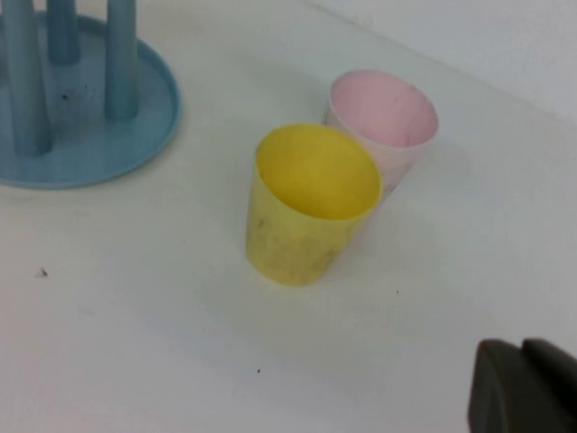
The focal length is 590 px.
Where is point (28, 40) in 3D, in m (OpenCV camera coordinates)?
(-0.150, -0.102, 0.344)

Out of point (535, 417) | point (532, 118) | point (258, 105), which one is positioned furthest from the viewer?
point (532, 118)

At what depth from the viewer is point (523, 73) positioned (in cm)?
58.4

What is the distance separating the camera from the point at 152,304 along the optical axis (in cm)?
35.3

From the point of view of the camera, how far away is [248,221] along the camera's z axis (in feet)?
1.20

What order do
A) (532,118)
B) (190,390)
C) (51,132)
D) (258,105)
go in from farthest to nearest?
(532,118), (258,105), (51,132), (190,390)

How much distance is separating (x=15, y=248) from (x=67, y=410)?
0.11 m

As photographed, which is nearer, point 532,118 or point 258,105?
point 258,105

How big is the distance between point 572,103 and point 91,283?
0.48 metres

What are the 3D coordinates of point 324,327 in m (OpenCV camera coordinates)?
(0.023, 0.071, 0.373)

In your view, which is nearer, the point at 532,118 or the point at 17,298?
the point at 17,298

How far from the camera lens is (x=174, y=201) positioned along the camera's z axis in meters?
0.41

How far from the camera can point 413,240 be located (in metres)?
0.44

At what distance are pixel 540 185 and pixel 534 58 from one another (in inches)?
5.35

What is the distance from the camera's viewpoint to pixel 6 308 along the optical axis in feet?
1.08

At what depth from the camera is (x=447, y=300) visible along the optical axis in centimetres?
41.2

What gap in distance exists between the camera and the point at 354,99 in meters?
0.42

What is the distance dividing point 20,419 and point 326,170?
22.2 centimetres

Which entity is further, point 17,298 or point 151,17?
point 151,17

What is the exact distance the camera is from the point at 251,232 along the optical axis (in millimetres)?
364

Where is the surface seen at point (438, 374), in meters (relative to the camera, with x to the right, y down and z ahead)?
(0.095, 0.099, 0.372)

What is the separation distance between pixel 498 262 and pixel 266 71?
0.834 feet

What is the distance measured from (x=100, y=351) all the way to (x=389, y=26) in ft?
1.43
